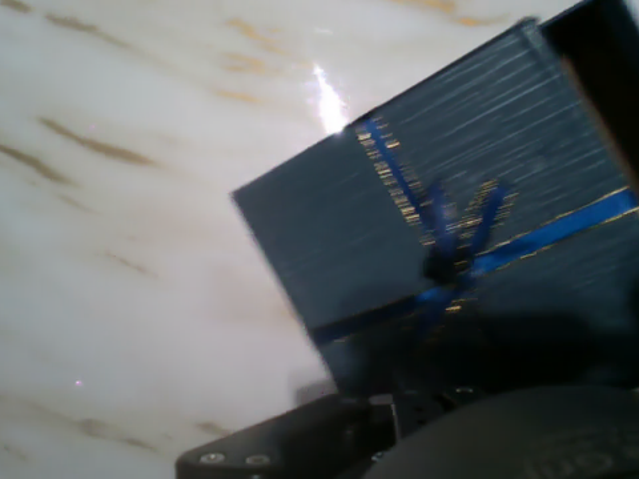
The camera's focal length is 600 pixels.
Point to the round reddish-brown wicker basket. round reddish-brown wicker basket not found
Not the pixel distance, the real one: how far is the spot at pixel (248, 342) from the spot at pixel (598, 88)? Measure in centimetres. 23.3
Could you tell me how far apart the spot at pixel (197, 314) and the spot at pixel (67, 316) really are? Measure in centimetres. 7.6
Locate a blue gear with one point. blue gear not found
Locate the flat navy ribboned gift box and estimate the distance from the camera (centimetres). (466, 240), 25.0 cm
